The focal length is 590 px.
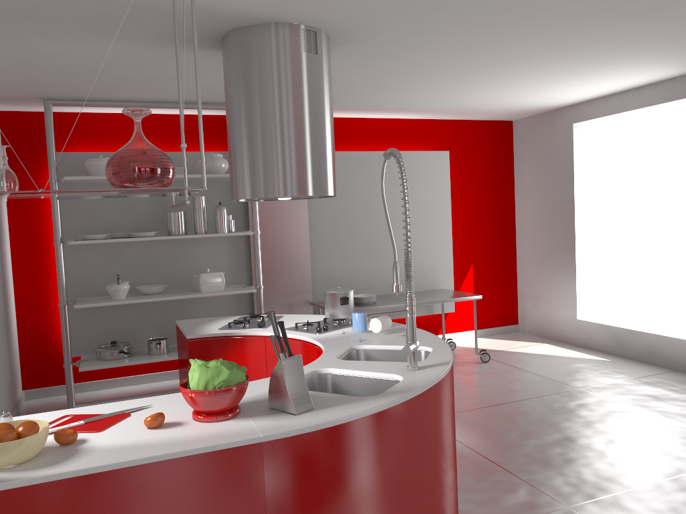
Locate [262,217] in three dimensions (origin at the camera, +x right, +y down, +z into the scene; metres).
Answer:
(-0.78, -0.39, 5.76)

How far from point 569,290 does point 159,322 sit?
170 inches

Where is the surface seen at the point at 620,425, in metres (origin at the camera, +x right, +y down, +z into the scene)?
(1.91, 1.16, 4.08)

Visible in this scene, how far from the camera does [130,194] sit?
74.6 inches

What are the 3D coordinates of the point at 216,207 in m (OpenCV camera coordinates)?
(-1.11, -0.43, 5.18)

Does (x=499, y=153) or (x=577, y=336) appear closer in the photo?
(x=577, y=336)

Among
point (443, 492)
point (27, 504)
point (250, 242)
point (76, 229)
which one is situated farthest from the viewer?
point (250, 242)

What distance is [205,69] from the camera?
418cm

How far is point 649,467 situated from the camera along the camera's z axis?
342 cm

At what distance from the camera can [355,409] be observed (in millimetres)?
1979

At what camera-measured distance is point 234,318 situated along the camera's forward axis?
398cm

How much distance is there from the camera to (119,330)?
5393mm

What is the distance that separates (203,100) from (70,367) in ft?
8.30

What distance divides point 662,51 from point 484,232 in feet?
10.4

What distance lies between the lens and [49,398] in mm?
5416

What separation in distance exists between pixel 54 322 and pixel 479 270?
4642 millimetres

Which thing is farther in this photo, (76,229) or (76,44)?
(76,229)

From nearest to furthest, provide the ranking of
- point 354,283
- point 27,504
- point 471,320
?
point 27,504, point 354,283, point 471,320

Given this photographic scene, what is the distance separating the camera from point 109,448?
68.2 inches

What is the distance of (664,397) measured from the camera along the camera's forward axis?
4646mm

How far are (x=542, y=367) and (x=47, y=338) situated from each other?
464 cm

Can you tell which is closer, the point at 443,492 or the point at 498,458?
the point at 443,492

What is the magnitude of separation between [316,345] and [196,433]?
137 centimetres
